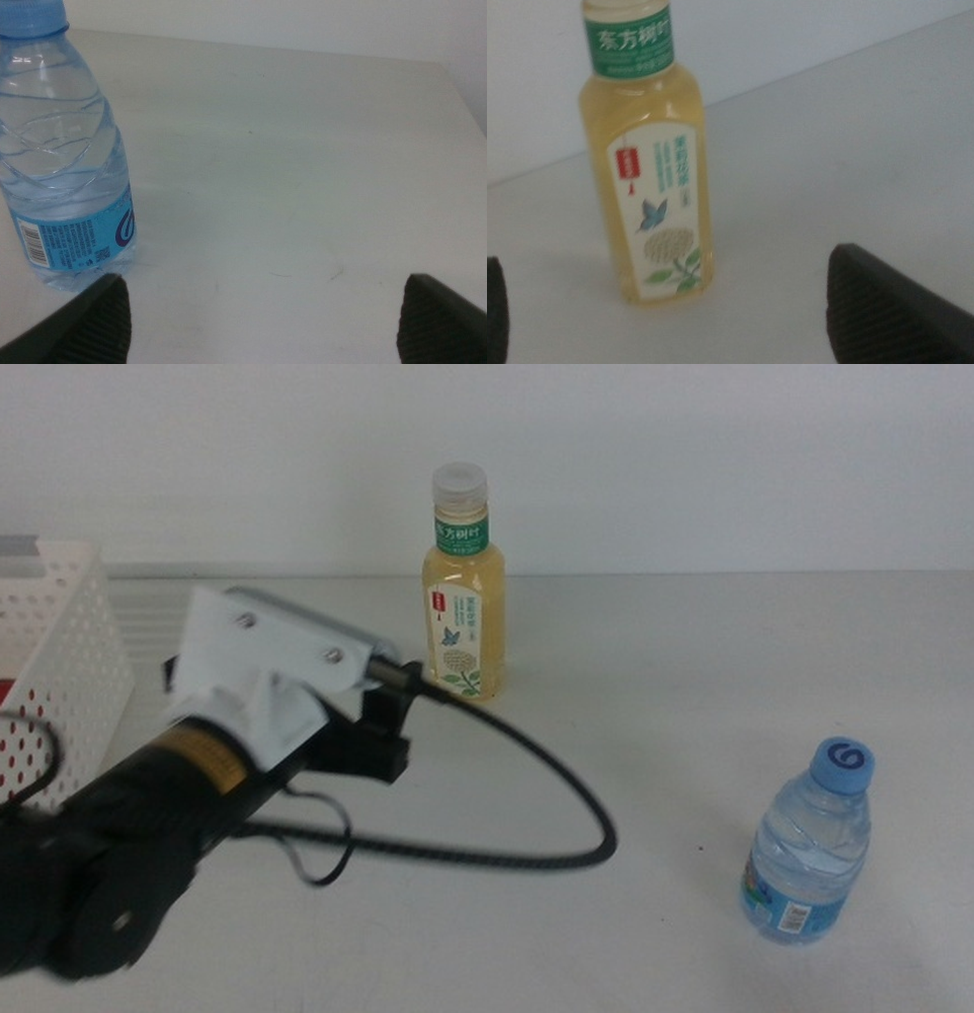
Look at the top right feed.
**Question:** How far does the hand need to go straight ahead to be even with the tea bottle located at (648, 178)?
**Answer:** Still 14 centimetres.

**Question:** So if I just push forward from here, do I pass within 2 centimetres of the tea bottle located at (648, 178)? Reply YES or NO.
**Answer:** NO

